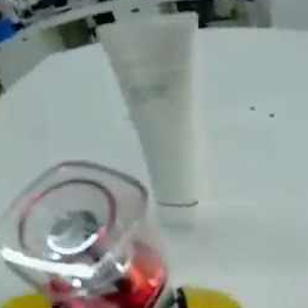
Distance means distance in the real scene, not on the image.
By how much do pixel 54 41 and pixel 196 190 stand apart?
8.797 ft

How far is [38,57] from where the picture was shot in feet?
7.428

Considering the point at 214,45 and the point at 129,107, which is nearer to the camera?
the point at 129,107

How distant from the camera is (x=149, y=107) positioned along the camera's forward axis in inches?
6.46

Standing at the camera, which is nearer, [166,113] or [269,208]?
[166,113]

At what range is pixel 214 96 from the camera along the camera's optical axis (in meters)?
0.422

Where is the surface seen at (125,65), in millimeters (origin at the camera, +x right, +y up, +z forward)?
(-17, 55, 150)

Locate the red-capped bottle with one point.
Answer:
(90,258)

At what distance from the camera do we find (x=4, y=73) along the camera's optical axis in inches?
94.71

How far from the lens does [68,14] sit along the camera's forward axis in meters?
2.519

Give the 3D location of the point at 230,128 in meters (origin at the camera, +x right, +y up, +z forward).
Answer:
(0.108, 0.037, 0.348)

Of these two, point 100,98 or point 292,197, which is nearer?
point 292,197

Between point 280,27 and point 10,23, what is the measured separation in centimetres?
287.3

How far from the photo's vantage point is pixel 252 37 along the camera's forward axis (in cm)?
68.3

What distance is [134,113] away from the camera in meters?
0.174

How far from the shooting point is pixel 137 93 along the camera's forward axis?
0.525 ft

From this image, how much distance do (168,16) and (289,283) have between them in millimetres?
218

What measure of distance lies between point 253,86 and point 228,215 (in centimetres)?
28.8
